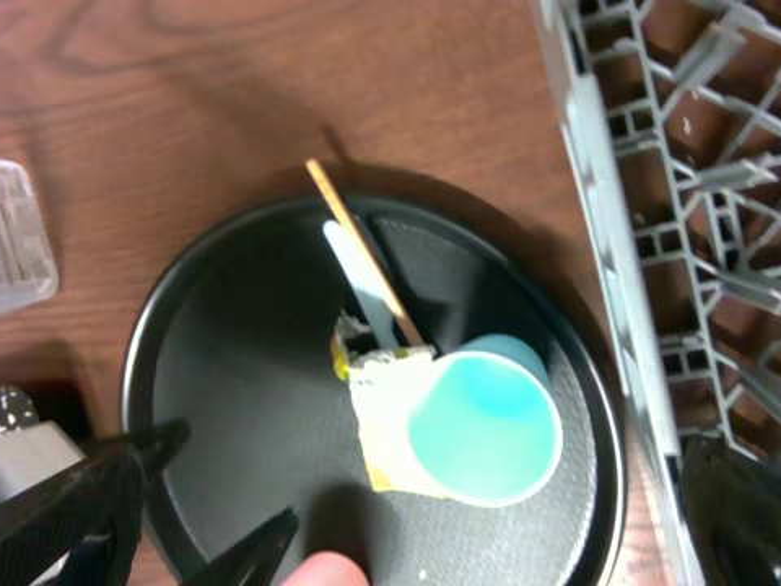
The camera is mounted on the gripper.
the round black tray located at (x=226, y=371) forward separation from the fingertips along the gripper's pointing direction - 25.6 cm
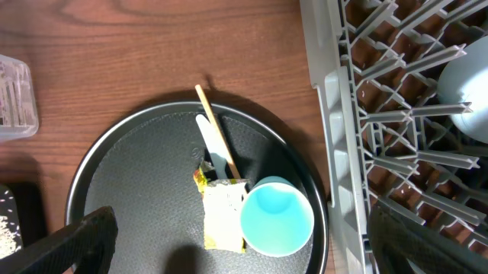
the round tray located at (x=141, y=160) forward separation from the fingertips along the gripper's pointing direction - 23.2 cm
